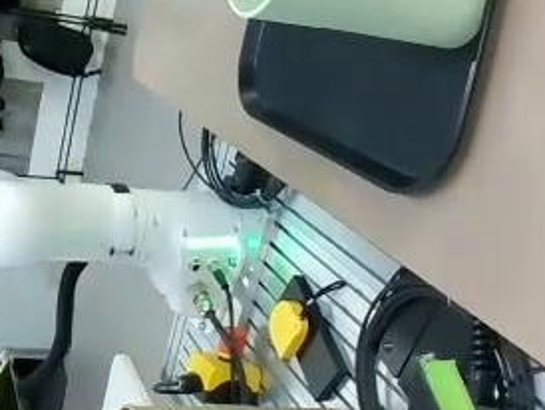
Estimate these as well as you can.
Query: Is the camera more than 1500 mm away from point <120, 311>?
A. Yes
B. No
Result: A.
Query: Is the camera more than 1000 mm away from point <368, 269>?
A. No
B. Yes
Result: A.
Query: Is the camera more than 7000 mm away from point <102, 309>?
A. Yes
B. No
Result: B.
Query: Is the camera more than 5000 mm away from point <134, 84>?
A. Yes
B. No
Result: B.
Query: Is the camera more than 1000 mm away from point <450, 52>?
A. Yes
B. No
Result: B.
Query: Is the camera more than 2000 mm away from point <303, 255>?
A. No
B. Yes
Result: A.
